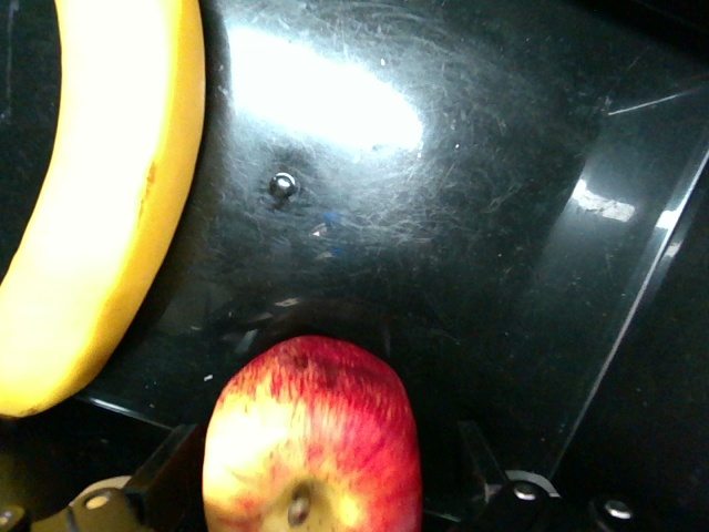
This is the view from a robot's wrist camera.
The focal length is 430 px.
Query: Any box floor in view?
Result: Yes.
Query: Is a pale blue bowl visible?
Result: No.
